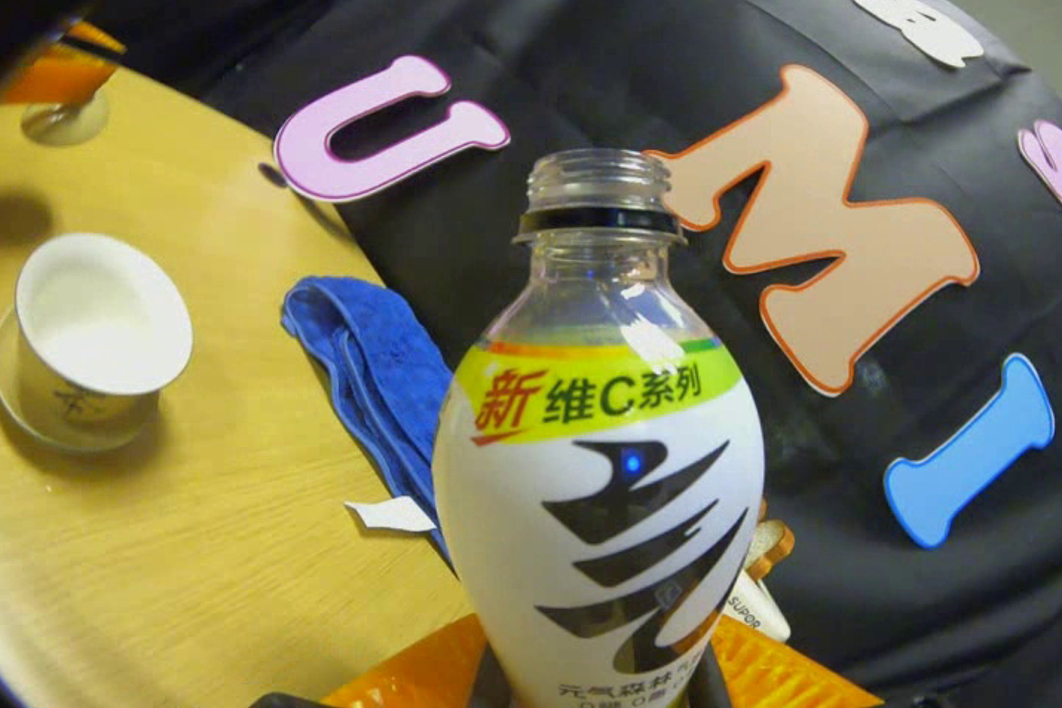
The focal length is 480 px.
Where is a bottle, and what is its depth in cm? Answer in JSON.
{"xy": [600, 434], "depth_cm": 6.1}
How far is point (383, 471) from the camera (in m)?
0.30
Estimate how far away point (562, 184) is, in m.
0.07
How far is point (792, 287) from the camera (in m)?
0.49
